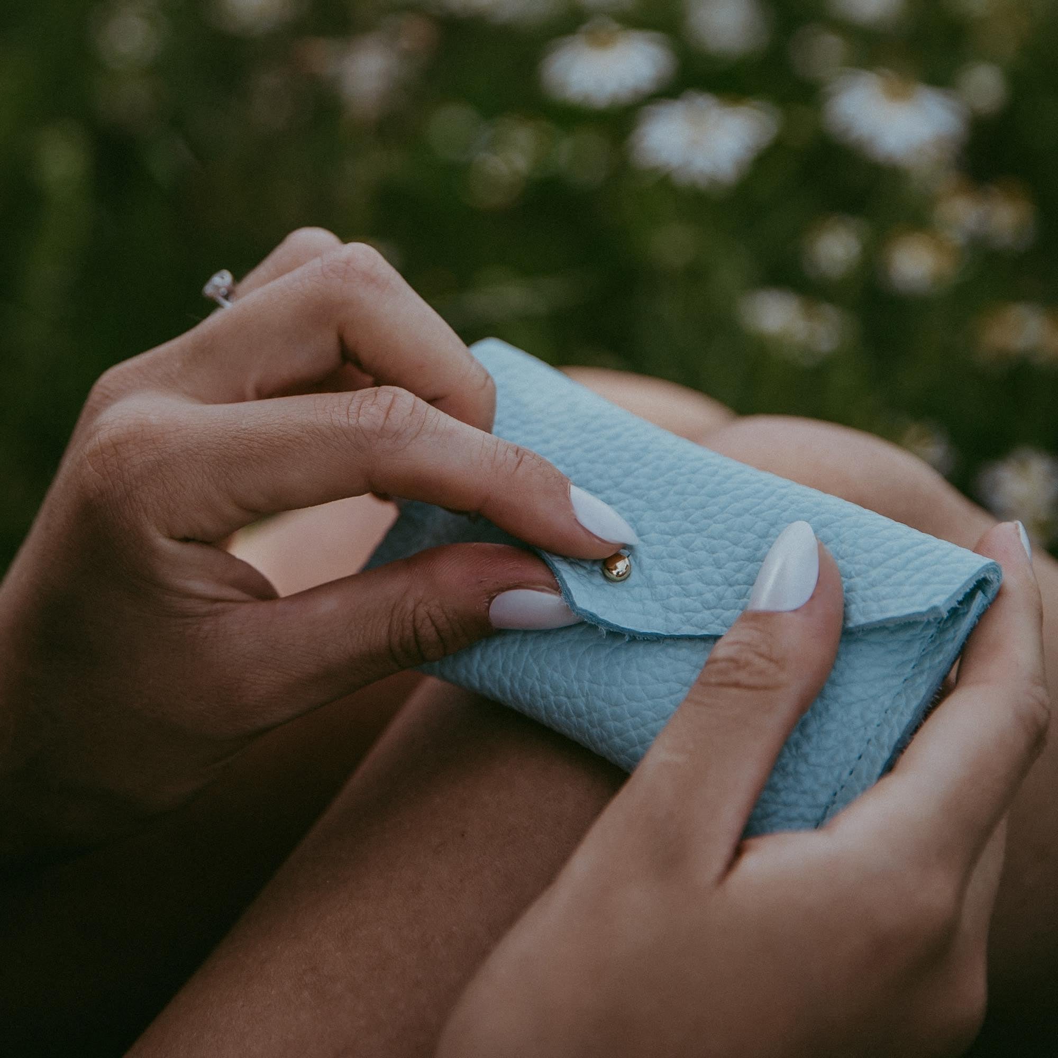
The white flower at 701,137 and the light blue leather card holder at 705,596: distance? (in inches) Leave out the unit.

12.5

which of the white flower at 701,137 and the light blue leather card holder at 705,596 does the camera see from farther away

white flower

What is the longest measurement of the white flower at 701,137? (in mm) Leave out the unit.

52

